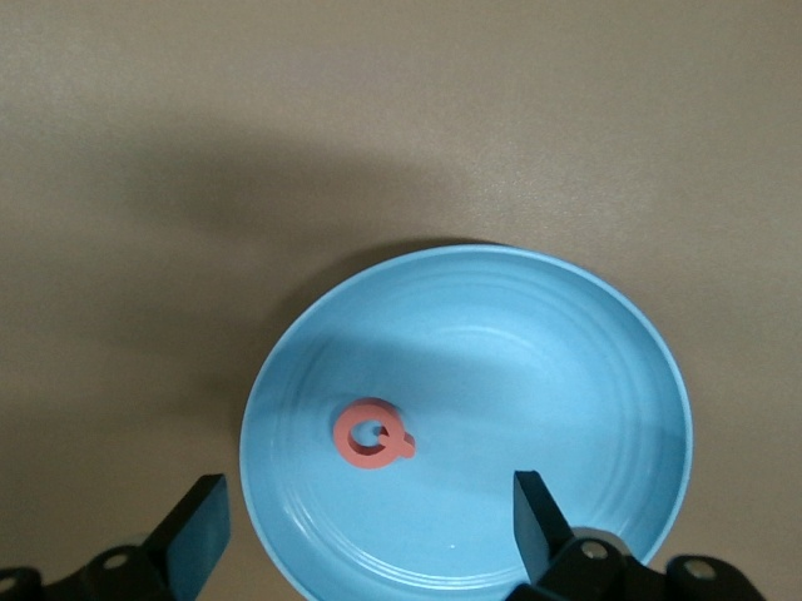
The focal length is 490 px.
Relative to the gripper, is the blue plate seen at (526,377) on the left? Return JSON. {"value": false}
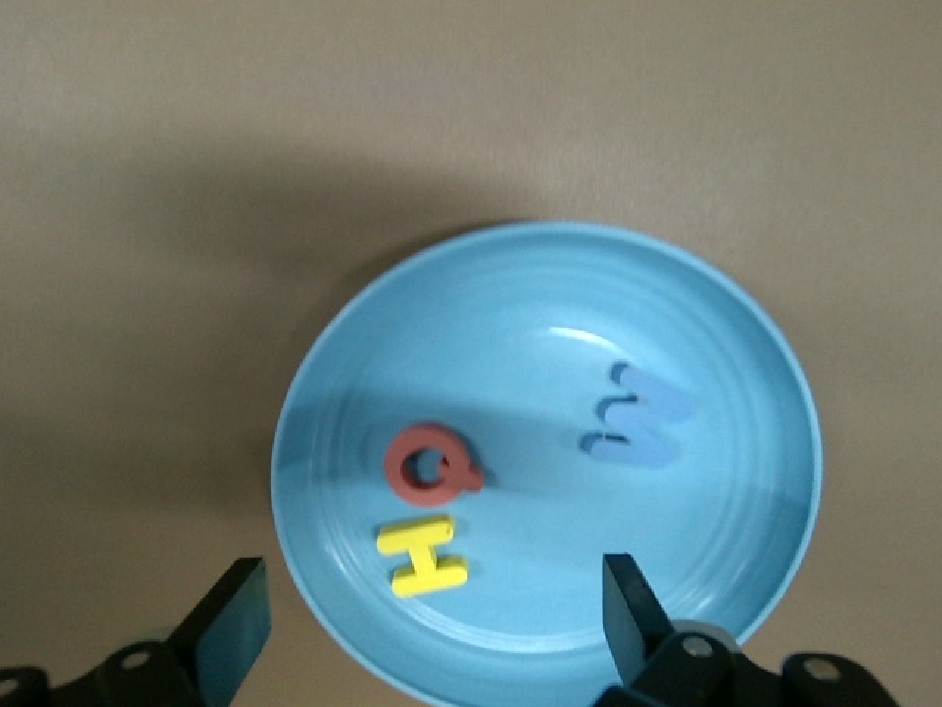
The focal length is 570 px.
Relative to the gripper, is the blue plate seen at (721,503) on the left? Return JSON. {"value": false}
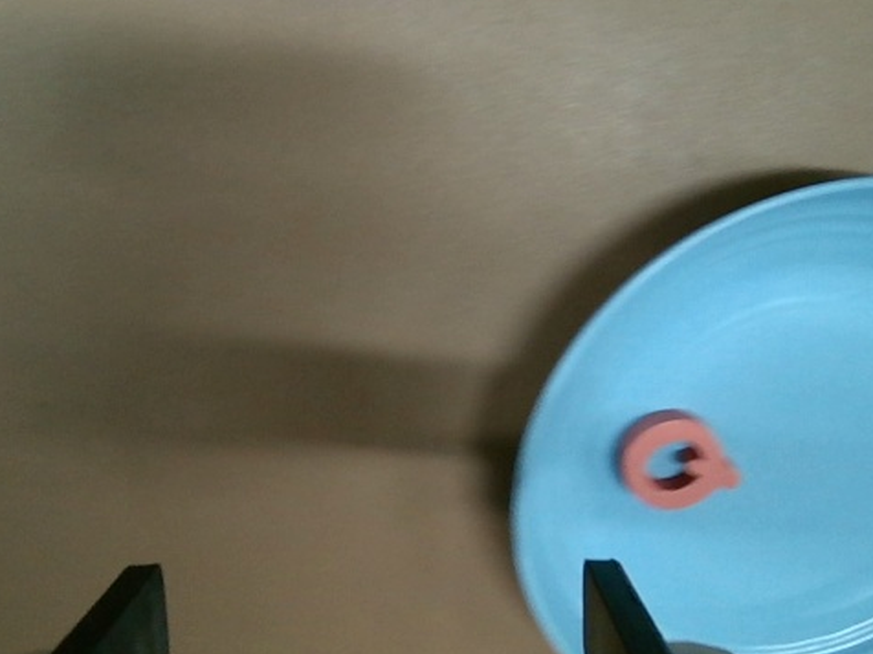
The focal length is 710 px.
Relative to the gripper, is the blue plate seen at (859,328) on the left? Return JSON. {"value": false}
